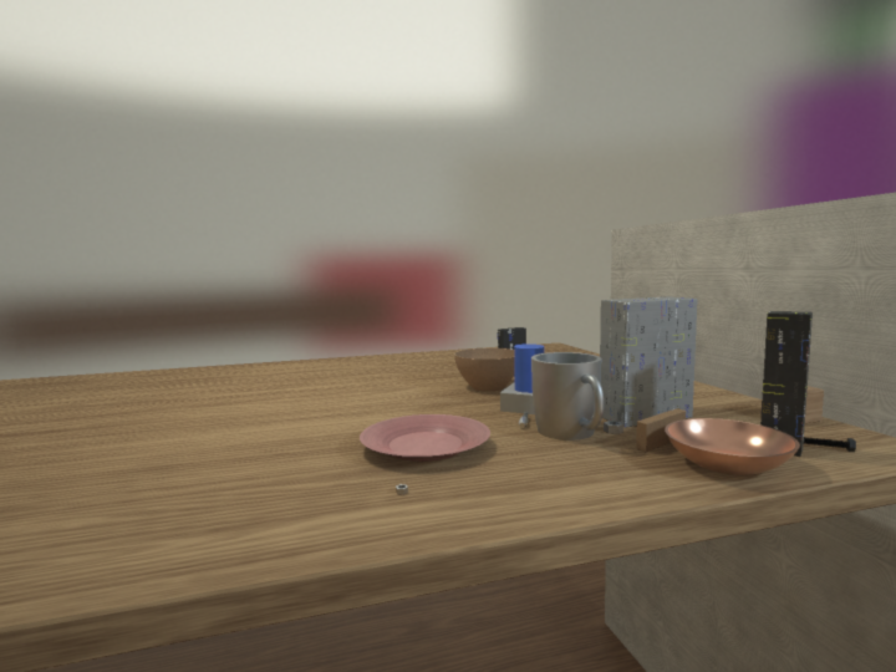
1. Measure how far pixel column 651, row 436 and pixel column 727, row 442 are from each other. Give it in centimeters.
8
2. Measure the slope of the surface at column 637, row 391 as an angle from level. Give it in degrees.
90
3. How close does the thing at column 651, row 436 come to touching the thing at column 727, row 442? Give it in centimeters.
1
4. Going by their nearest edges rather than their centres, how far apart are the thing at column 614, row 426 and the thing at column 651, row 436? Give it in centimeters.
4
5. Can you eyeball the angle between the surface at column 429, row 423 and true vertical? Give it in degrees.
67
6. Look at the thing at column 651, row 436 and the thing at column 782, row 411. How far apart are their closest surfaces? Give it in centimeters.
7
